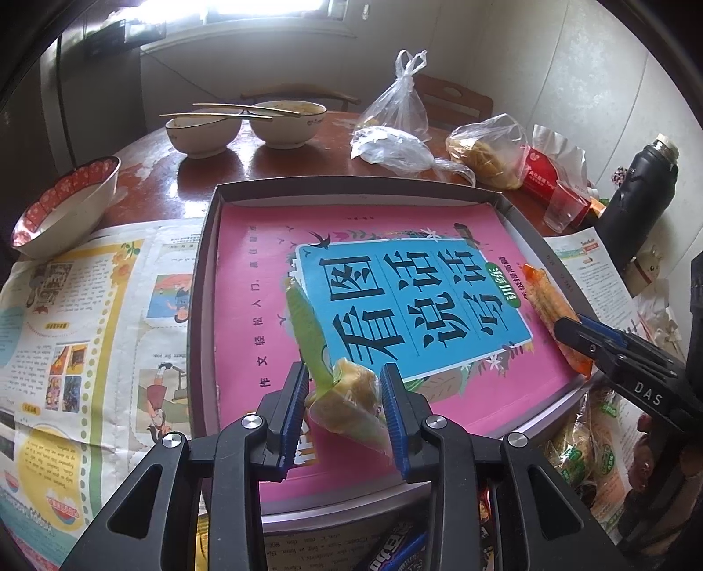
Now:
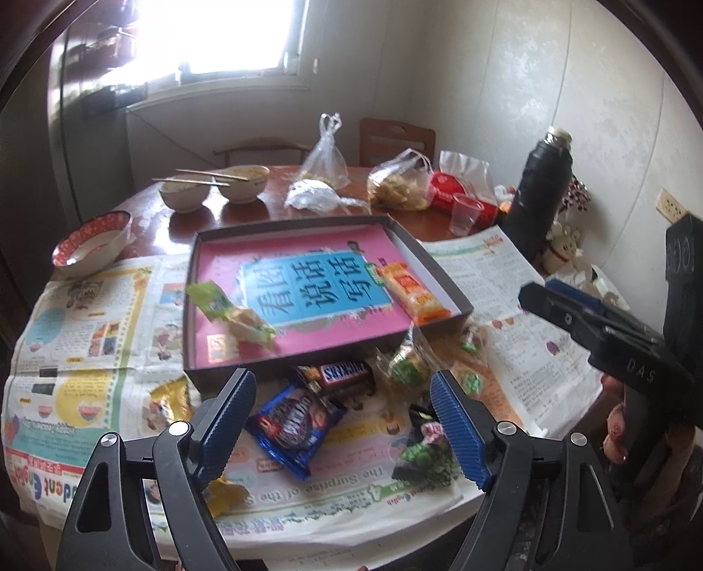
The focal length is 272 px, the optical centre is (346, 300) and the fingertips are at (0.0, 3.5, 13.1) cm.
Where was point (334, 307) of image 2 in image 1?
[466, 346]
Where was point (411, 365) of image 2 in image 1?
[582, 461]
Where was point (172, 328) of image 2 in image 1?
[171, 372]
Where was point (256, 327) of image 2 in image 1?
[376, 411]
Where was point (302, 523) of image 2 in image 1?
out of view
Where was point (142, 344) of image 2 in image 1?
[120, 400]
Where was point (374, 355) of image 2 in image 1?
[547, 451]
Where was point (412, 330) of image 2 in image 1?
[585, 401]
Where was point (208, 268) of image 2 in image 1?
[236, 250]
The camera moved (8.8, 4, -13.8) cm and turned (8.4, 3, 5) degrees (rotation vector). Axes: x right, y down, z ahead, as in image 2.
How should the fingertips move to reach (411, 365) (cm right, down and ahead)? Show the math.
In image 1: (582, 461)
Lens distortion: too large to triangulate
Estimated depth ≈ 22.4 cm
Right of the camera ≈ 5.6 cm
Down from the camera ≈ 5.6 cm
From the fingertips = (right, down, depth) - fingertips = (5.6, 5.6, 22.4) - (0.0, 3.5, 13.1) = (5.6, 2.1, 9.3) cm
Would closing now pinch that exact spot? no
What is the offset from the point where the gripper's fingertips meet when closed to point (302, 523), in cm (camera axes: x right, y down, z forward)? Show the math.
In image 1: out of view, so can't triangulate
Estimated depth ≈ 14.6 cm
Right of the camera ≈ -3.1 cm
Down from the camera ≈ 16.2 cm
From the fingertips = (right, down, depth) - fingertips = (-3.1, 16.2, 14.6) - (0.0, 3.5, 13.1) = (-3.1, 12.7, 1.5) cm
Would closing now pinch that exact spot? no
